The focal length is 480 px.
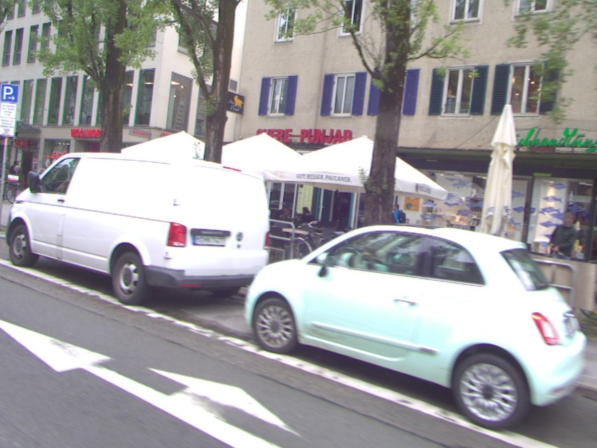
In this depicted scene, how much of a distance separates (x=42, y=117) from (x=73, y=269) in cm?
2880

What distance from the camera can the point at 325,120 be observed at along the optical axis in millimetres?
19591

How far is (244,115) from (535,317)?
783 inches

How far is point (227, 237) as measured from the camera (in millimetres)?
6717

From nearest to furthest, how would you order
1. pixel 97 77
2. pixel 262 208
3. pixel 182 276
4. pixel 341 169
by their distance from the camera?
pixel 182 276 < pixel 262 208 < pixel 341 169 < pixel 97 77

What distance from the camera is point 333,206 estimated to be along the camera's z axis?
66.1 feet

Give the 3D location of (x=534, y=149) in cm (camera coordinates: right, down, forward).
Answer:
(734, -223, 1422)

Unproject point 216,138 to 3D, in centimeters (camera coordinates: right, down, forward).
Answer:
(-223, -231, 1376)

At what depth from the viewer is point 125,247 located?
272 inches

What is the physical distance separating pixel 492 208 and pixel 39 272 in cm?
905

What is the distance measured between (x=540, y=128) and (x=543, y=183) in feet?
5.85

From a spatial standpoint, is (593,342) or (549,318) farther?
(593,342)

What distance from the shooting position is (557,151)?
45.1 feet

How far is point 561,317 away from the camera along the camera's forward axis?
3776 mm

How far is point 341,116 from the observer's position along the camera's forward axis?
19157 millimetres

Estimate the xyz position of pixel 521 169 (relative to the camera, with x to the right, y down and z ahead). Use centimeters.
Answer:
(692, -161, 1421)

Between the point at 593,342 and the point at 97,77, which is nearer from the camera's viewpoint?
the point at 593,342

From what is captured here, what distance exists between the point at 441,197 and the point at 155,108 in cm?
1802

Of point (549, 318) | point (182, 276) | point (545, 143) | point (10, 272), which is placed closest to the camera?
point (549, 318)

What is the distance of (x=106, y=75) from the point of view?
16.7 meters

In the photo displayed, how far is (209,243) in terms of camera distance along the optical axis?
6.47 m

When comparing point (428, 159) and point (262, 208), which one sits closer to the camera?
point (262, 208)

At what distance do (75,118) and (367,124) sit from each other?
2110cm
